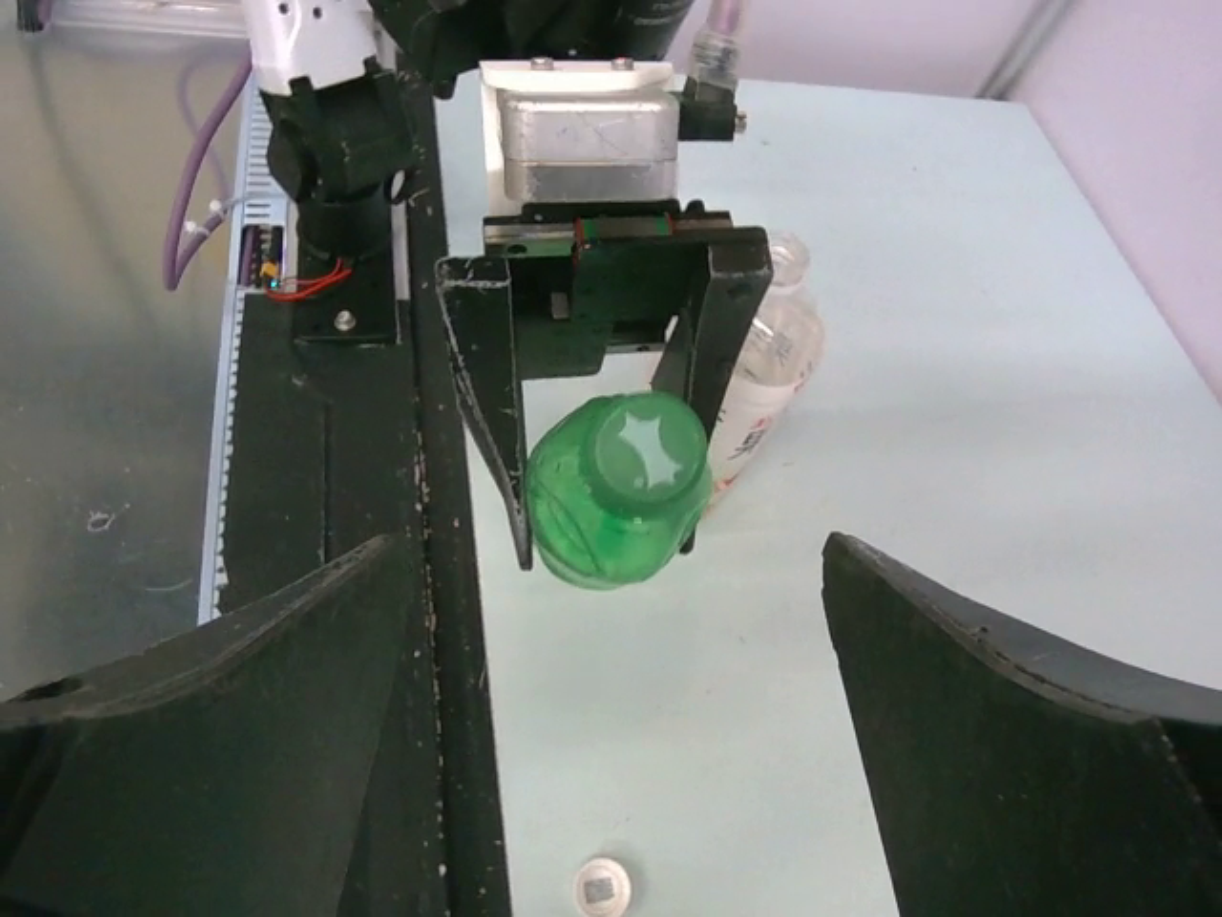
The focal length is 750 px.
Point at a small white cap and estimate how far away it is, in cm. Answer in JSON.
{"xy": [600, 887], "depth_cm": 40.2}
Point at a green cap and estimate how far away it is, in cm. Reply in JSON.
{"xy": [646, 449], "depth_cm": 17.9}
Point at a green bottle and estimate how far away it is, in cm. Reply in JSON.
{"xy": [617, 476], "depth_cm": 17.9}
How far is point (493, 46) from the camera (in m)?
0.293
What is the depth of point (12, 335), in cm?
49.2
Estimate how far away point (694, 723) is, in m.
0.455
